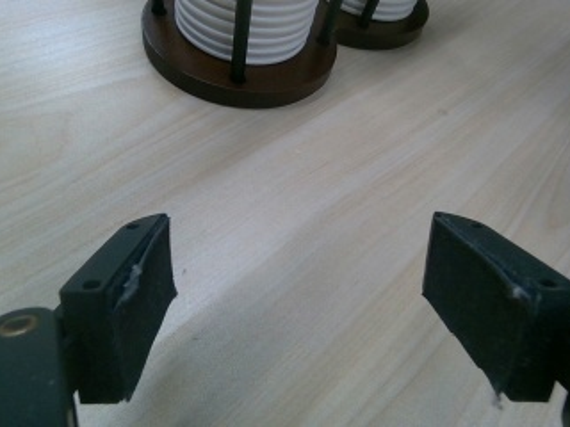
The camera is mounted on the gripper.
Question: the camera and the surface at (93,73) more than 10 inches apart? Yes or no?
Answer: no

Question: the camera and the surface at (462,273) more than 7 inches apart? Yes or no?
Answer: no

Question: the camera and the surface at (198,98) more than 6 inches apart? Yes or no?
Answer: yes

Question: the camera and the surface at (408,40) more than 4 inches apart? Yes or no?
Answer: yes

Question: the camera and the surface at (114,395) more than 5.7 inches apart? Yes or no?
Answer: no

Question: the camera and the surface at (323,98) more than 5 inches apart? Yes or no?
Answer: yes

